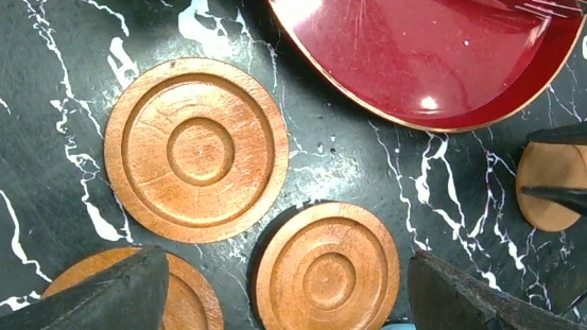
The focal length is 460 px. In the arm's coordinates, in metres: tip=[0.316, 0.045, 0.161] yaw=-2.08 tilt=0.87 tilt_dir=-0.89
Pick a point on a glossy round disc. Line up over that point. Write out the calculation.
Glossy round disc: pixel (196, 141)
Spot straight below the gripper: (196, 213)
Error right in the picture ~ 0.002 m
Error up in the picture ~ 0.042 m
Picture right, in the arm's axes = (cos(yaw), sin(yaw)) = (cos(-2.08), sin(-2.08)) = (-0.487, -0.873)
Picture up, in the arm's axes = (-sin(yaw), cos(yaw)) = (0.873, -0.487)
Move = error right * picture right + error up * picture up = 0.002 * (-0.487, -0.873) + 0.042 * (0.873, -0.487) = (0.036, -0.022) m
Goal = tip + move = (0.316, 0.045) + (0.036, -0.022) = (0.352, 0.023) m
Length of the move = sqrt(0.036**2 + (-0.022)**2) = 0.042 m
Lined up already (within 0.02 m)? 0.042 >= 0.02, so no
